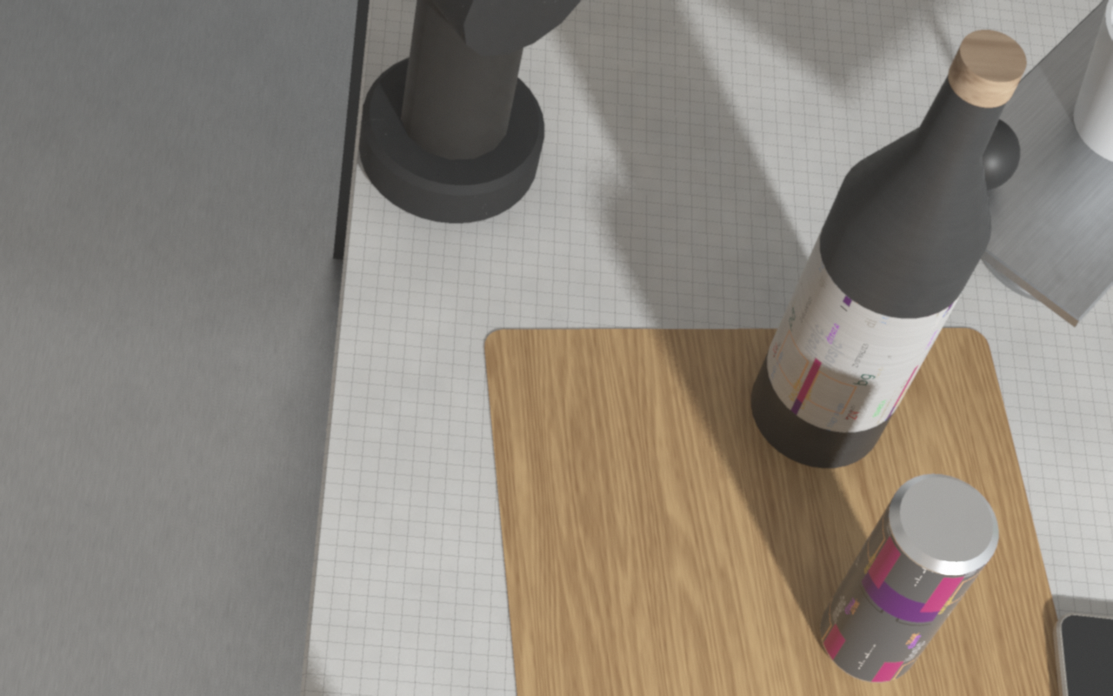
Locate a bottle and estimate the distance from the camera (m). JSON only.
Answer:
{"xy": [887, 270], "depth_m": 0.955}

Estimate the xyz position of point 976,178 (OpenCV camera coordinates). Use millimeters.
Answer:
(194, -78, 932)

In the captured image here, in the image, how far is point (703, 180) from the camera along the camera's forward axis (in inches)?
47.47

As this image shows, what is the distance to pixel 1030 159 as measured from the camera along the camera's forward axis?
3.596ft

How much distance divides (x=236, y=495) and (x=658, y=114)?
0.988m

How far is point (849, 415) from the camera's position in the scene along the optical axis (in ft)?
3.478

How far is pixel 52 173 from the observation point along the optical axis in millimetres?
2268

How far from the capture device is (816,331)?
1022 mm

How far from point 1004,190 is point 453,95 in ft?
0.987

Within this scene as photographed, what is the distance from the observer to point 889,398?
1054mm

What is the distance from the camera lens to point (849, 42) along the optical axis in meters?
1.284

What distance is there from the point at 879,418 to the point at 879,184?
0.172 m

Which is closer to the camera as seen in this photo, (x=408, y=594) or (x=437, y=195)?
(x=408, y=594)

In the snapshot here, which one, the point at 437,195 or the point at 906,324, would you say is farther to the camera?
the point at 437,195

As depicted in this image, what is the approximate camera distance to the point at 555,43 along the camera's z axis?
1.247m

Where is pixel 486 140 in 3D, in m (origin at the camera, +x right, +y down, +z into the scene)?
(-0.039, -0.117, 1.137)

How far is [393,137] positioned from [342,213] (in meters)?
1.056

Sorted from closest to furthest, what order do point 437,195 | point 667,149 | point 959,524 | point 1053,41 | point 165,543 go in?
1. point 959,524
2. point 437,195
3. point 667,149
4. point 1053,41
5. point 165,543
